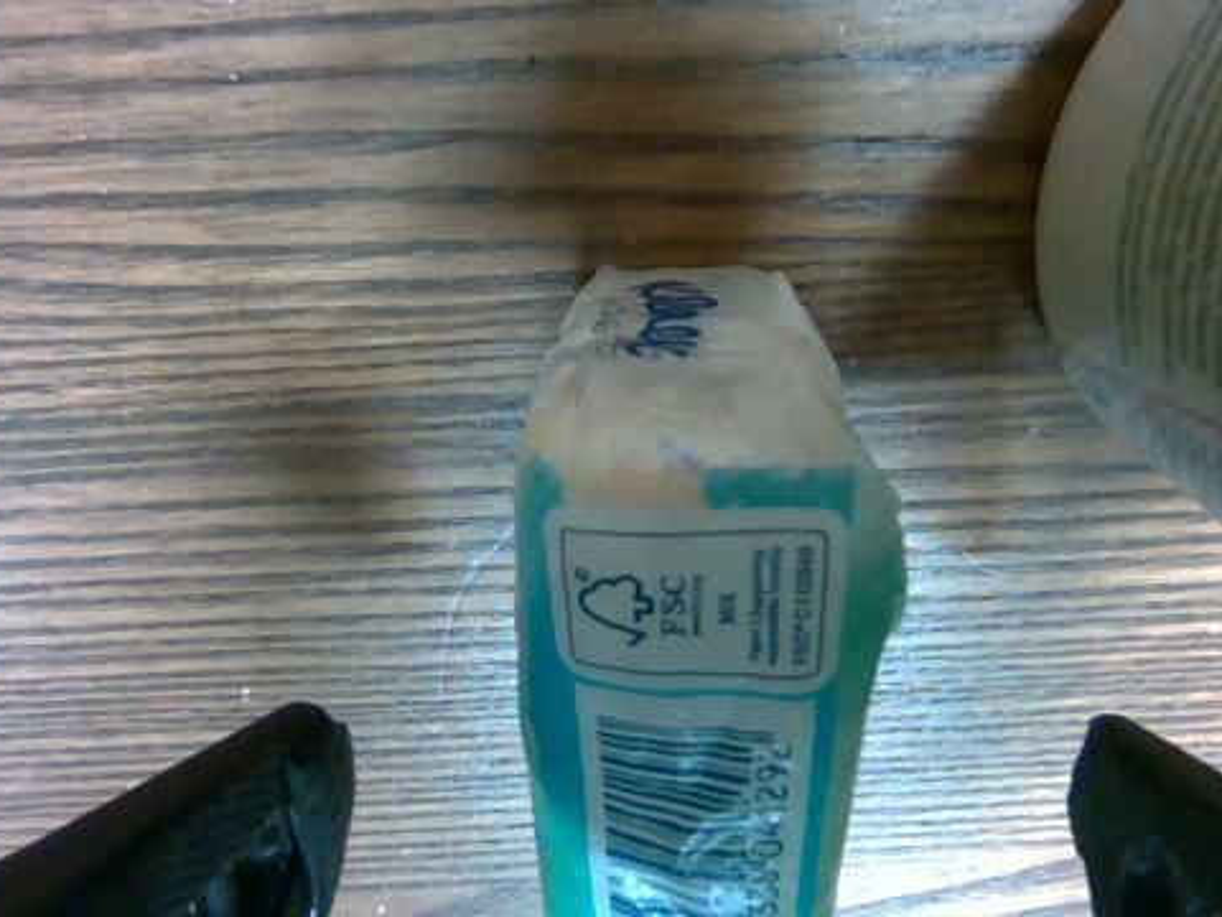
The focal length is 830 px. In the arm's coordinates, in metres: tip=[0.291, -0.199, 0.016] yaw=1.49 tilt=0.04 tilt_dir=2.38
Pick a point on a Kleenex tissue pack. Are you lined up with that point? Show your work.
Kleenex tissue pack: pixel (711, 571)
Going straight down, the gripper lands at: (689, 623)
Offset right in the image ≈ 0.001 m
Offset up in the image ≈ 0.042 m
Image right, in the arm's axes = (cos(yaw), sin(yaw)) = (cos(1.49), sin(1.49)) = (0.081, 0.997)
Image up, in the arm's axes = (-sin(yaw), cos(yaw)) = (-0.997, 0.081)
Move = offset right × image right + offset up × image up = 0.001 × (0.081, 0.997) + 0.042 × (-0.997, 0.081) = (-0.042, 0.004) m
Target = tip + move = (0.291, -0.199) + (-0.042, 0.004) = (0.249, -0.195) m
Distance to move = √((-0.042)² + 0.004²) = 0.042 m
Lined up (within 0.02 m)? 0.042 ≥ 0.02, so no
